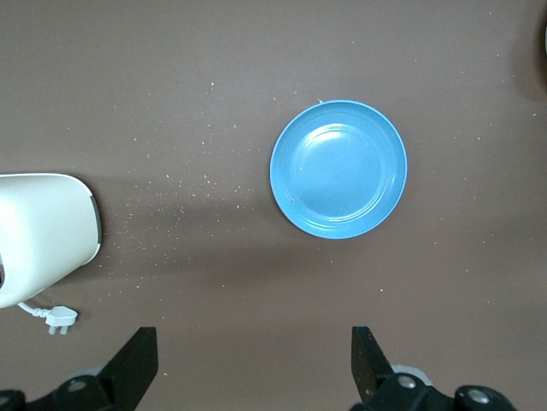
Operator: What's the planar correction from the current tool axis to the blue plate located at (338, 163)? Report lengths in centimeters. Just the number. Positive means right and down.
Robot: [+10.2, -10.1]
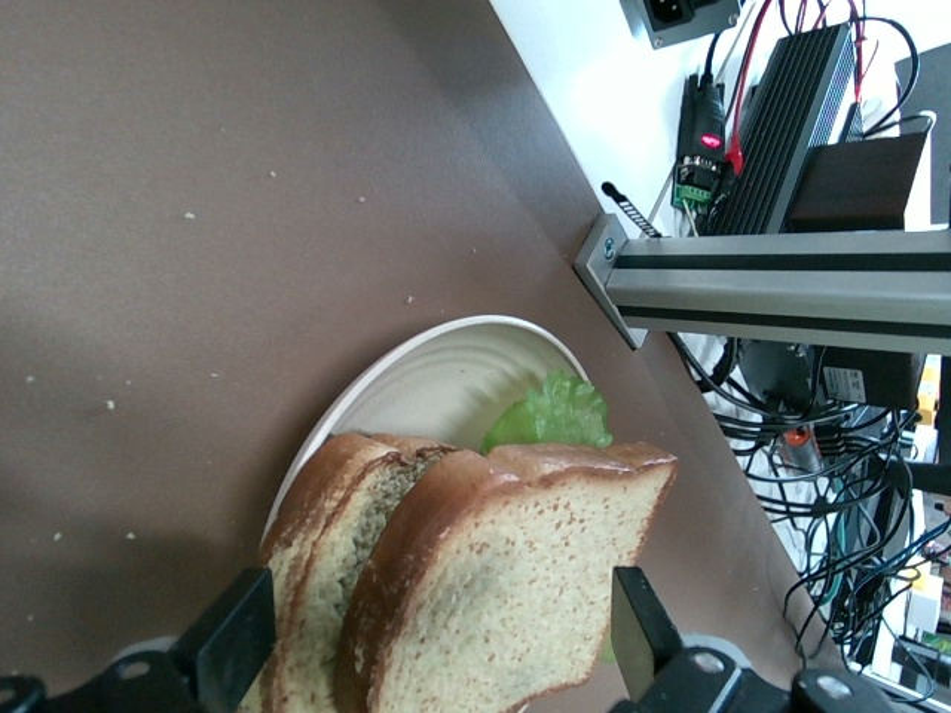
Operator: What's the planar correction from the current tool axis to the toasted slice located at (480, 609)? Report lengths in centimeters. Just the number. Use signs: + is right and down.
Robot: [+1.0, +1.7]
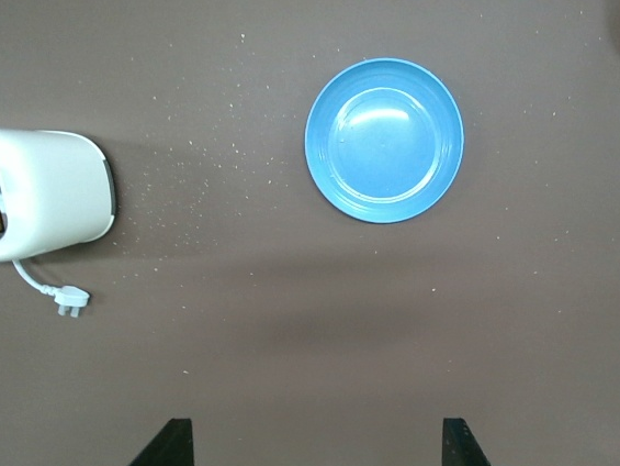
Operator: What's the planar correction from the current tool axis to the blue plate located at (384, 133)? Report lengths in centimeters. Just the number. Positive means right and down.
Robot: [+5.9, -19.9]
